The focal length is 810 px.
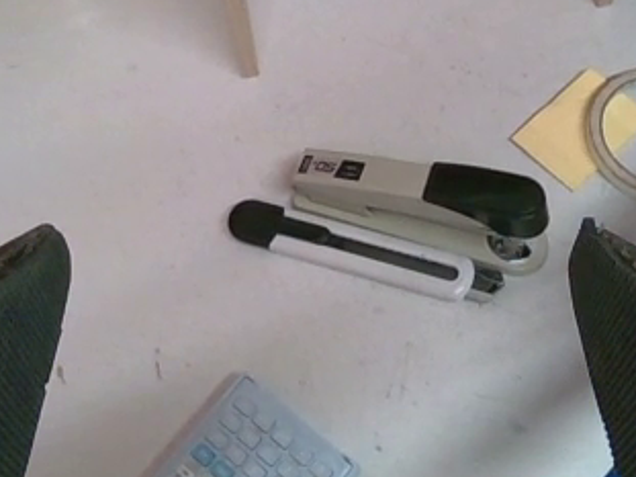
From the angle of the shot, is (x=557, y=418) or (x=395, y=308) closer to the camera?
(x=557, y=418)

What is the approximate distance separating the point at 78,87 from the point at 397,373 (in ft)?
0.978

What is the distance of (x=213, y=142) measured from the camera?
52.7cm

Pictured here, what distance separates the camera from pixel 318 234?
47.3 centimetres

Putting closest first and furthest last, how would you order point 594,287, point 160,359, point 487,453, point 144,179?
1. point 594,287
2. point 487,453
3. point 160,359
4. point 144,179

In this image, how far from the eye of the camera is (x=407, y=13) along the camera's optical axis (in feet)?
1.837

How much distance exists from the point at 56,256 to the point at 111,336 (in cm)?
34.3

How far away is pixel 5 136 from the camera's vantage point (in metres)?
0.545

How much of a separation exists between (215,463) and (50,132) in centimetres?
25.7

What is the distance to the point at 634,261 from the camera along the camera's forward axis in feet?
0.407

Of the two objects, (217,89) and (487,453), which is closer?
(487,453)

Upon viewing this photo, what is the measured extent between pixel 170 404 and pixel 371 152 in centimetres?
19.4

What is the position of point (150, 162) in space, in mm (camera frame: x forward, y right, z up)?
(525, -110, 50)

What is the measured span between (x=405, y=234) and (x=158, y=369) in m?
0.160

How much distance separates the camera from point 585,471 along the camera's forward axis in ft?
1.374

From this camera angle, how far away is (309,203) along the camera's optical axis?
1.596ft

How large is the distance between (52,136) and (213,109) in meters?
0.111

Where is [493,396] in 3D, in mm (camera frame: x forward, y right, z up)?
(440, 94, -83)

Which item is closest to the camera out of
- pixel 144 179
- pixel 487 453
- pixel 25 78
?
pixel 487 453

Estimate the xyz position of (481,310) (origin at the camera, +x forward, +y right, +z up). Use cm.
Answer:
(46.0, 9.2, -3.9)

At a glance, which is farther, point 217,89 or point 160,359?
point 217,89

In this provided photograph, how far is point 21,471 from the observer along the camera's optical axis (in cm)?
13.3

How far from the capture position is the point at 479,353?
450 millimetres
